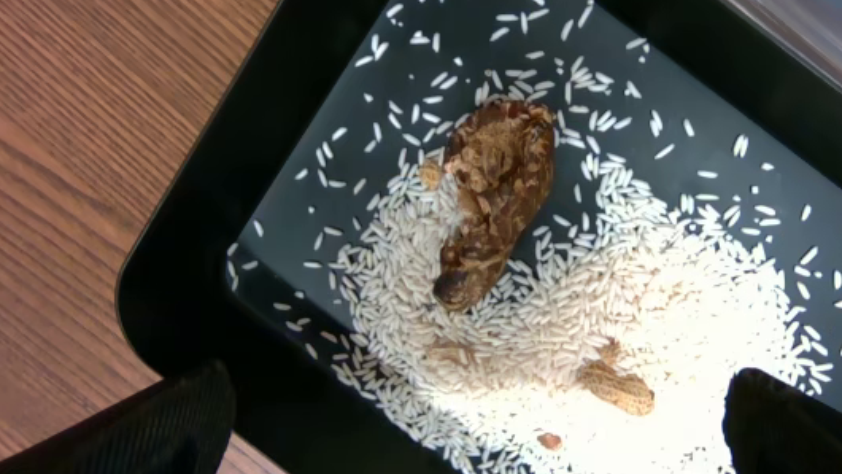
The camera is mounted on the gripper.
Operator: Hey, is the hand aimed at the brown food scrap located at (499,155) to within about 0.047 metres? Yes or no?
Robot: yes
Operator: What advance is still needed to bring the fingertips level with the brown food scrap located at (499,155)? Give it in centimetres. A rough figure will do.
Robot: roughly 8 centimetres
